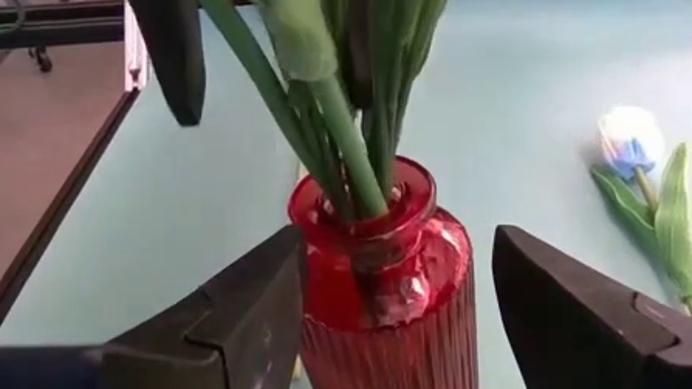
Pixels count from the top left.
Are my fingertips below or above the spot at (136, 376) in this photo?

above

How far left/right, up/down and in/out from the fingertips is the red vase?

3 millimetres to the left / 19 millimetres down / 5 millimetres back

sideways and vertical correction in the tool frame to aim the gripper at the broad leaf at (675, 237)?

154 millimetres to the right / 71 millimetres down

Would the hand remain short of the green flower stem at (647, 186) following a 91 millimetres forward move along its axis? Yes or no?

yes

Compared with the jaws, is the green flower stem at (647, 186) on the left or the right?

right

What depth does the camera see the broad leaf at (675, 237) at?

257 millimetres

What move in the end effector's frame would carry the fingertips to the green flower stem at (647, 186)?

159 millimetres to the right / 59 millimetres down / 170 millimetres forward

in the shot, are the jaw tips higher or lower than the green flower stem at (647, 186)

lower

